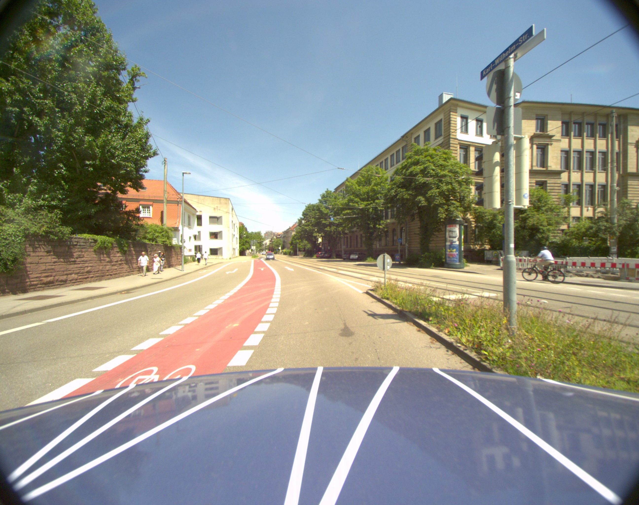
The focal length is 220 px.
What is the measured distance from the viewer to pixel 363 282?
1196cm

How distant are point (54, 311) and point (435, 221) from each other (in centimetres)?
2465

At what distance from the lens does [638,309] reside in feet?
20.9

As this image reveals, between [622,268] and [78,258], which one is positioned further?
[622,268]

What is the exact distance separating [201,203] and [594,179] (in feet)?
211

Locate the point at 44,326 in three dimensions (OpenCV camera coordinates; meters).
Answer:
(-7.12, 1.85, 5.77)

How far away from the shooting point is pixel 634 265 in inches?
543

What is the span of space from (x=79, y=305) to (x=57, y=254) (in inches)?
159

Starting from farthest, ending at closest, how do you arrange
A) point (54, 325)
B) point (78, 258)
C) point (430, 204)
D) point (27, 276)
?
point (430, 204)
point (78, 258)
point (27, 276)
point (54, 325)

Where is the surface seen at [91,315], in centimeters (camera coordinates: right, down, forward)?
(-694, 183, 680)

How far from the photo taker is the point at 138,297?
944cm

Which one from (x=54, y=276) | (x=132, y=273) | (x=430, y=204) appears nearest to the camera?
(x=54, y=276)

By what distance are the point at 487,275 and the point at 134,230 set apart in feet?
88.4

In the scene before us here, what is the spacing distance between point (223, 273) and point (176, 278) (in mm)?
3711

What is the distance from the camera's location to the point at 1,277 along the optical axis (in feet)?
26.4

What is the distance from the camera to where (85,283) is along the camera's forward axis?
1150cm

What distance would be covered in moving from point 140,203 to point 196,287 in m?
22.1

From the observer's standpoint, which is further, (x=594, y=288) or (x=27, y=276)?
(x=594, y=288)

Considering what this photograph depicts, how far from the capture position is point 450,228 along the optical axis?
2027cm

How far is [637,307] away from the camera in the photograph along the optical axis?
662cm

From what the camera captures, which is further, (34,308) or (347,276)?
(347,276)

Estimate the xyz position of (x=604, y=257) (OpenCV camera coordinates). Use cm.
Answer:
(2159, 15, 1709)

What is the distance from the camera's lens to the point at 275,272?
1903 centimetres
